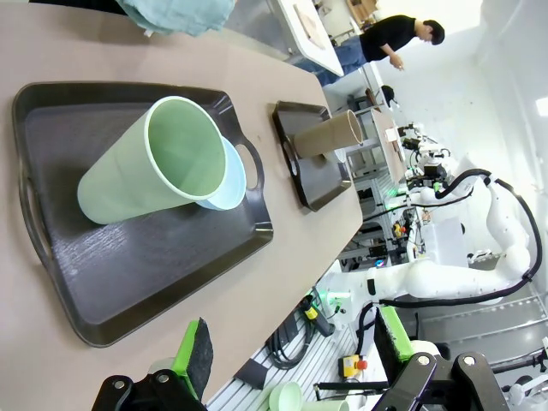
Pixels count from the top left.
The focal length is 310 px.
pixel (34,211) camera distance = 23.5 cm
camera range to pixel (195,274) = 41.2 cm
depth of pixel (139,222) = 35.4 cm
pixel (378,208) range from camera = 254.9 cm
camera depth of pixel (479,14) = 328.4 cm
